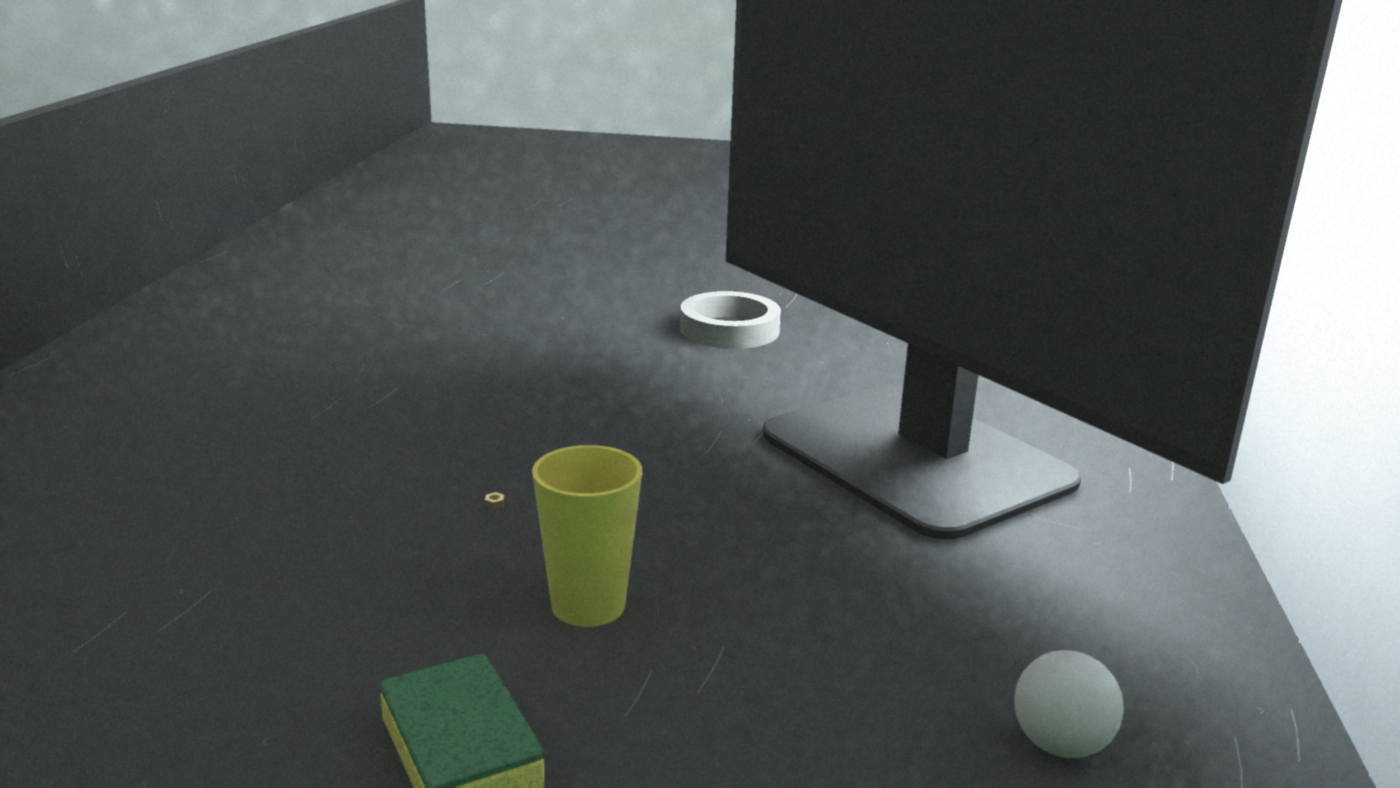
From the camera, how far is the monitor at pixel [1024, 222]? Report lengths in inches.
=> 33.3 in
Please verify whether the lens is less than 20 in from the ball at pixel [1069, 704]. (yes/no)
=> no
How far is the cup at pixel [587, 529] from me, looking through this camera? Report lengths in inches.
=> 28.7 in
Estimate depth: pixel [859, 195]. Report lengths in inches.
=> 38.4 in
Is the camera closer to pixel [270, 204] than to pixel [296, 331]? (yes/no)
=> no
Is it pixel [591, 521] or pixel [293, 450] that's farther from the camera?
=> pixel [293, 450]
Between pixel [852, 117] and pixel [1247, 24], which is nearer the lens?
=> pixel [1247, 24]
